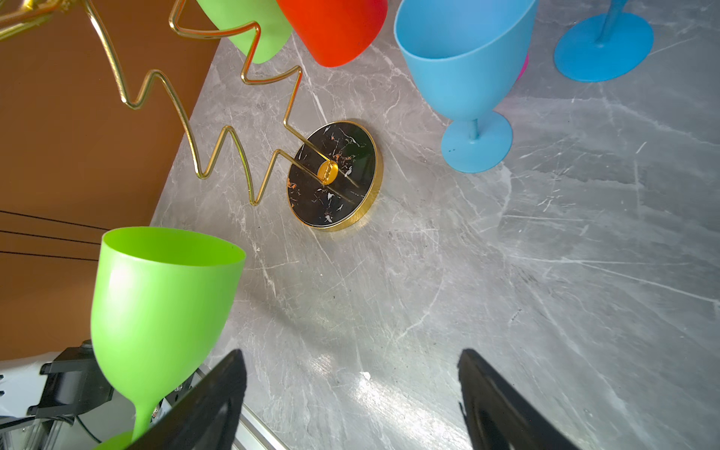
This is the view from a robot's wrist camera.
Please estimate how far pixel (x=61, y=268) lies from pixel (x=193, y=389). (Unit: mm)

The vector from pixel (x=61, y=268) to pixel (x=193, y=389) has a length of 780 mm.

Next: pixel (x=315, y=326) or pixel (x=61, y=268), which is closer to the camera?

Depth-wise, of pixel (x=315, y=326) and pixel (x=61, y=268), the nearer is pixel (x=315, y=326).

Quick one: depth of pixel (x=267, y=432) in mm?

The distance between the lens and pixel (x=267, y=432) is 339 mm.

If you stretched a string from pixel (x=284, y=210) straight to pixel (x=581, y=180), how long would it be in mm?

Straight-line distance, pixel (x=284, y=210) to pixel (x=581, y=180): 376 mm.

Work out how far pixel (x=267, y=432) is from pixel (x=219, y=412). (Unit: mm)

Going straight from pixel (x=267, y=432) to pixel (x=219, y=412) covers 345 mm.

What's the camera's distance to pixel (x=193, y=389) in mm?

Relative to the camera, pixel (x=193, y=389) sits at a depth of 74 mm.

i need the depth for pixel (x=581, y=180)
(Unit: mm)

Along the camera's viewing axis, pixel (x=581, y=180) is 241 mm out.

